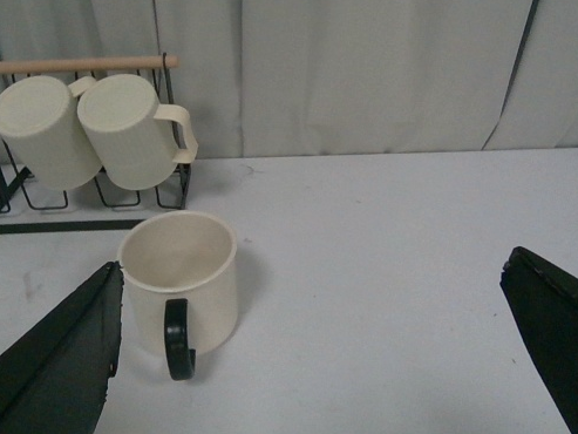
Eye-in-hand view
Operator: Next: overall length of the cup at pixel (176, 258). Report lengths in millimetres.
Robot: About 118mm
Operator: Would the cup at pixel (176, 258) go between two walls 30mm apart?
Robot: No
